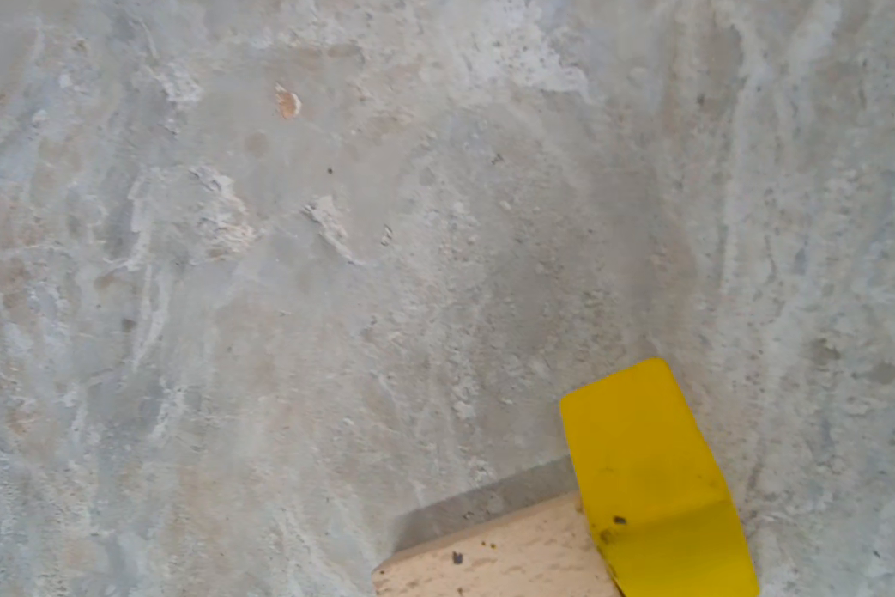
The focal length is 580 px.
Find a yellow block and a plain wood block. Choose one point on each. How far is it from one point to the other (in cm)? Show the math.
Yellow block: at (665, 526), depth ≈ 12.1 cm
Plain wood block: at (499, 593), depth ≈ 14.3 cm
Offset in the image plane ≈ 4.1 cm
Depth offset = 14.3 − 12.1 = 2.2 cm
Straight-line distance = √(offset in the image plane² + depth offset²) = √(4.1² + 2.2²) = 4.7 cm
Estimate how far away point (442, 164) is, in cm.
16.9
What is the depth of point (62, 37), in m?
0.21
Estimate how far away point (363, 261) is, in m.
0.17
